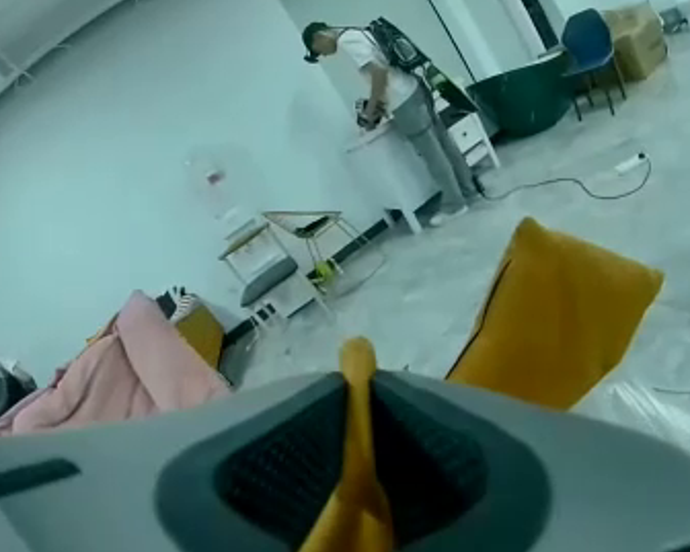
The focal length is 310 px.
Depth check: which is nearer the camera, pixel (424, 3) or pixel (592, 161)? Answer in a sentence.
Pixel (424, 3) and pixel (592, 161) differ in depth, and the closer of them is pixel (592, 161).
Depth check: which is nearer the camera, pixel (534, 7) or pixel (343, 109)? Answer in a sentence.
Pixel (534, 7) and pixel (343, 109) differ in depth, and the closer of them is pixel (343, 109).
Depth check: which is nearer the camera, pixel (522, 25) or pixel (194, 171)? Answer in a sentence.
Pixel (522, 25) and pixel (194, 171) differ in depth, and the closer of them is pixel (194, 171).
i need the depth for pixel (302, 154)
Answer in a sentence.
Measured from the camera, pixel (302, 154) is 2.19 meters away.
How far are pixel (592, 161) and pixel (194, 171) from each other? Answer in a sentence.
From pixel (592, 161) to pixel (194, 171) it is 2.57 meters.
